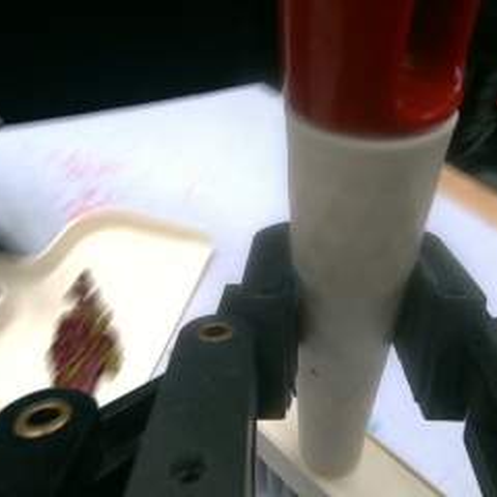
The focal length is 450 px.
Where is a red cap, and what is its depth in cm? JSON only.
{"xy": [375, 52], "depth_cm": 5.4}
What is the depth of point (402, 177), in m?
0.065
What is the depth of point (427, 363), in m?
0.079
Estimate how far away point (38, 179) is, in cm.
41.2
